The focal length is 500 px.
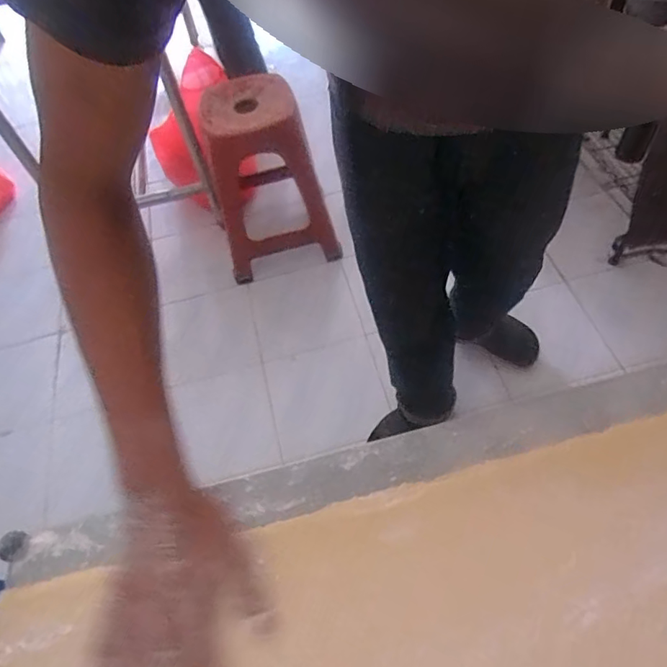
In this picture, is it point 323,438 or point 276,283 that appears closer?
point 323,438

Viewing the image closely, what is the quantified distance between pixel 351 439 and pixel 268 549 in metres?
0.893

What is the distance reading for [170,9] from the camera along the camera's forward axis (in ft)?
2.880

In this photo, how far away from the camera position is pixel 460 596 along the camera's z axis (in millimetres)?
378

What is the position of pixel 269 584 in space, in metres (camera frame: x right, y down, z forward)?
(-0.050, 0.193, 0.386)

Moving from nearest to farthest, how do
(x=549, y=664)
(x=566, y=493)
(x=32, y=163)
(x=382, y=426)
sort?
(x=549, y=664)
(x=566, y=493)
(x=382, y=426)
(x=32, y=163)

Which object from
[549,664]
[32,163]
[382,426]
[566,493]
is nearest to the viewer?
[549,664]

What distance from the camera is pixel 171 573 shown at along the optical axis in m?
0.373

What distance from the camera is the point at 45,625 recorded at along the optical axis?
38.6cm

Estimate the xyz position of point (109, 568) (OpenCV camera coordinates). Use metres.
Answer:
(-0.178, 0.187, 0.398)

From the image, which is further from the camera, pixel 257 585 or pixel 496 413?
pixel 496 413

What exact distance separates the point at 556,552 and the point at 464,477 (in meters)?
0.085

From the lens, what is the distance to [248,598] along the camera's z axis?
1.243 ft

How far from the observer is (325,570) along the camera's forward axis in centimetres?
39.2

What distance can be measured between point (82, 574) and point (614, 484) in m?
0.437

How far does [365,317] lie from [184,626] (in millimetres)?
1169

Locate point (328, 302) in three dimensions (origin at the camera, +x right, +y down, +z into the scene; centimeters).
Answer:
(-1.4, -9.6, 154.1)

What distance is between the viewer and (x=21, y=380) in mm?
1659

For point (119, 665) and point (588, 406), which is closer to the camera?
point (119, 665)

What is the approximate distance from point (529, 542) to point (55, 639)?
372mm

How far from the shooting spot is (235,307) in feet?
5.101

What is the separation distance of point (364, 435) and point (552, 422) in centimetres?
86.8

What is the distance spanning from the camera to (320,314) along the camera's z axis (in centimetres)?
152.0
